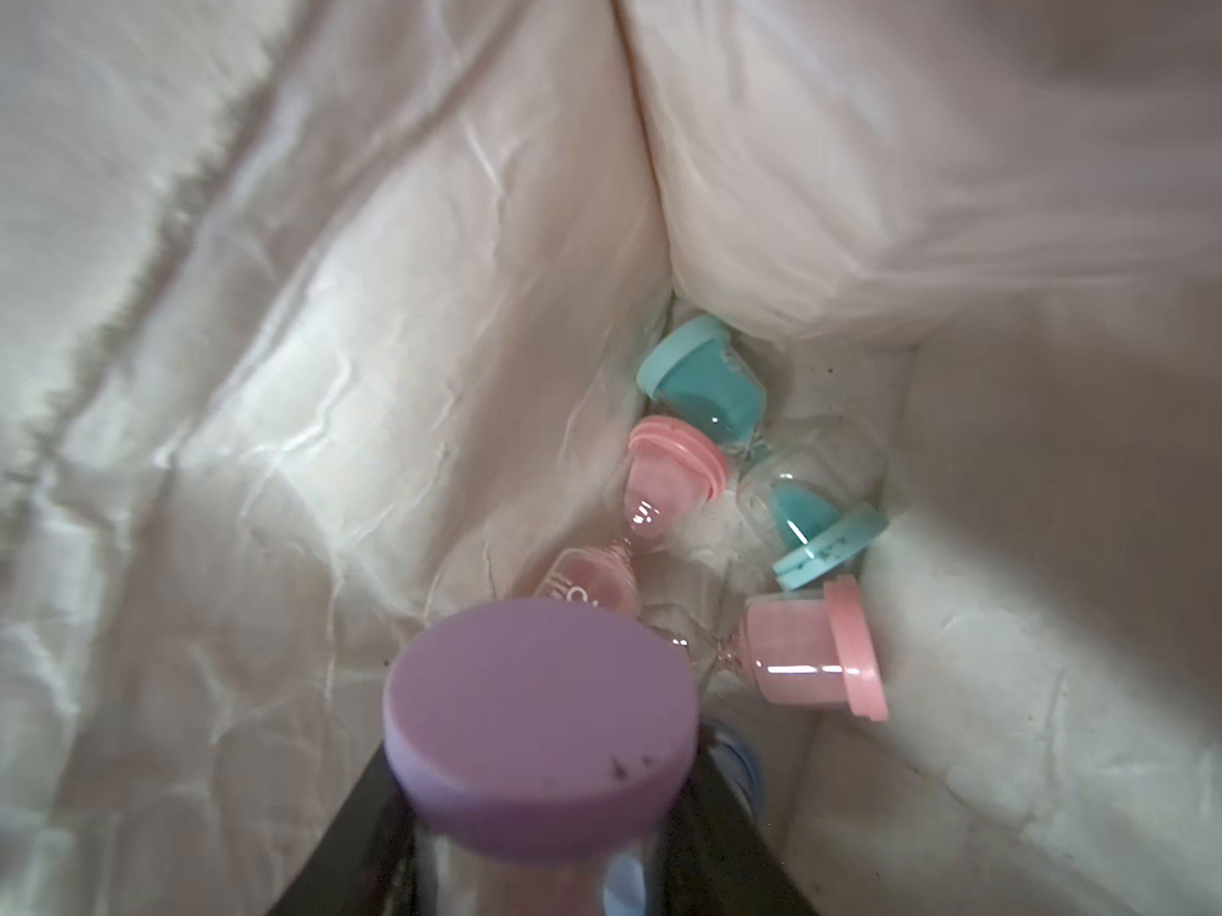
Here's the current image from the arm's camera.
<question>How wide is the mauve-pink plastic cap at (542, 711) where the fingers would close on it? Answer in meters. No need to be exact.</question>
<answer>approximately 0.04 meters</answer>
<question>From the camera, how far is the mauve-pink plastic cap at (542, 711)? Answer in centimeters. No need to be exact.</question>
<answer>approximately 7 centimeters</answer>
